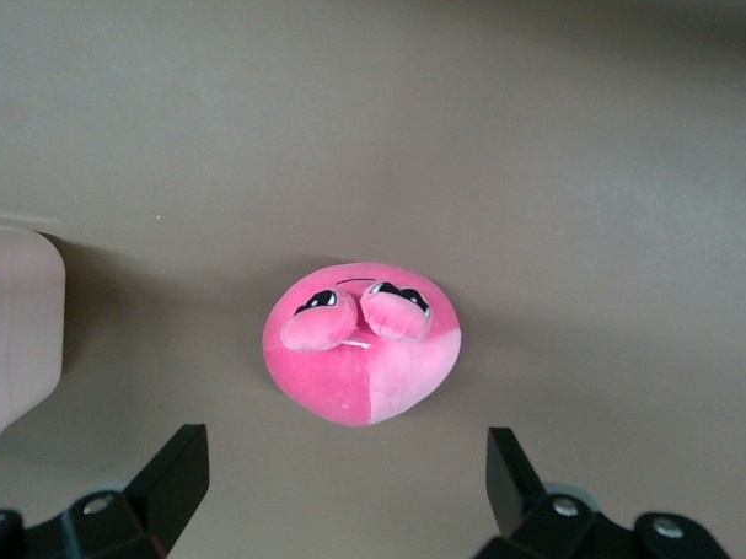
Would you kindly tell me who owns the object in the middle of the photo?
Sorry, I can't tell from the photo.
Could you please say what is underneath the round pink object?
A plain greyish surface.
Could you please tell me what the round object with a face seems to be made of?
It seems to be made of soft, plush fabric.
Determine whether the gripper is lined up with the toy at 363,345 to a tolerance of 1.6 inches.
Yes.
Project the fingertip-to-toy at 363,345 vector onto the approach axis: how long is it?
8.5 inches.
